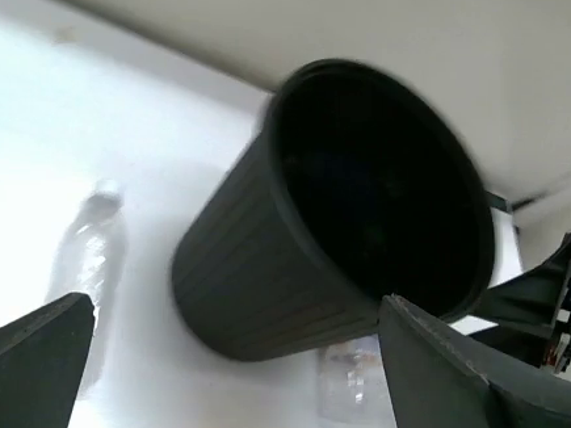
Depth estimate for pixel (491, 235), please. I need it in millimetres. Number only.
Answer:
457
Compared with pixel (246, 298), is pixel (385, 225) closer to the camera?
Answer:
no
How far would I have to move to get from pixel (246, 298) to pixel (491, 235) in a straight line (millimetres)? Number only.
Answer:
219
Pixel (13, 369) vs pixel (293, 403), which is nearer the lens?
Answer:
pixel (13, 369)
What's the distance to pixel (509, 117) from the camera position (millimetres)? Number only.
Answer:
822
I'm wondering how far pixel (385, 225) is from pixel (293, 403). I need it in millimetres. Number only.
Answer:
229
